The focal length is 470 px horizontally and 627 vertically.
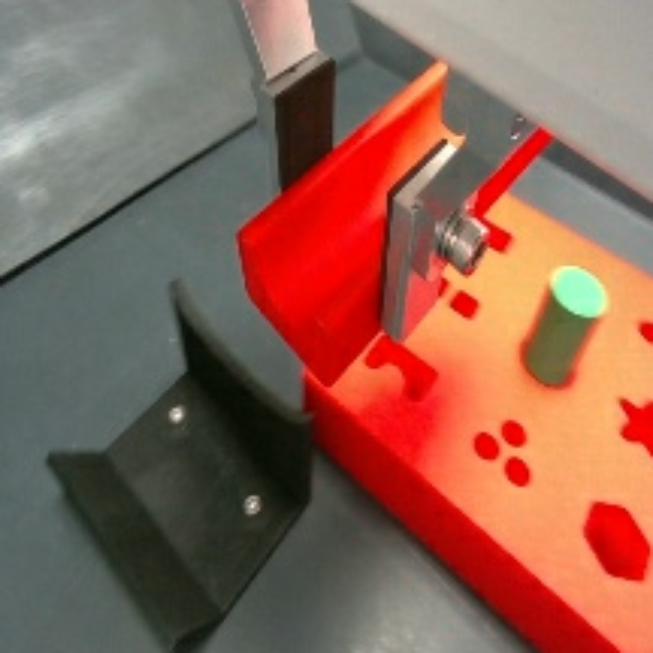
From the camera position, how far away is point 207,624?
252 mm

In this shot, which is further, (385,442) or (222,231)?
(222,231)

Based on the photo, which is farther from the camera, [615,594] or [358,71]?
[358,71]

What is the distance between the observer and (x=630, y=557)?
0.26 metres

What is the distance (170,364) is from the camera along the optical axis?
1.188ft

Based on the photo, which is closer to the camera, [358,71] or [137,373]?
[137,373]

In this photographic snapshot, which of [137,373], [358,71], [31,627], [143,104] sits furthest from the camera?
[358,71]

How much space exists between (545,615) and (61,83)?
49.0cm

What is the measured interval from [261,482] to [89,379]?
0.15 metres

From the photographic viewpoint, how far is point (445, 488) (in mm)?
264

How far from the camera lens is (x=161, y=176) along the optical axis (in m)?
0.48

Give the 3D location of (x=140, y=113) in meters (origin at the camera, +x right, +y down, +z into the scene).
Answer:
(-0.182, -0.156, 0.466)

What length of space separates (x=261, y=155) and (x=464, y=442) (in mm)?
336

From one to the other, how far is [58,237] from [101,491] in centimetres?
21.4

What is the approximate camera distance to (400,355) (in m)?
0.32

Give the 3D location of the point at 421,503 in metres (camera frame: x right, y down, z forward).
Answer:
(0.057, 0.080, 0.279)

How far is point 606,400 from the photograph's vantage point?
30.1 cm

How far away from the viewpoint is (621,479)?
0.27 m

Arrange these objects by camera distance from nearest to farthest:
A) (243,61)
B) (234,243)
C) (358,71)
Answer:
(234,243) < (243,61) < (358,71)

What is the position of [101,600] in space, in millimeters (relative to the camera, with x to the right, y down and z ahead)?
(-132, 120, 271)

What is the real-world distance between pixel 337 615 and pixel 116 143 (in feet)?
1.23

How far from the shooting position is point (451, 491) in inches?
10.36

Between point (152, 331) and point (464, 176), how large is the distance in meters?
0.31
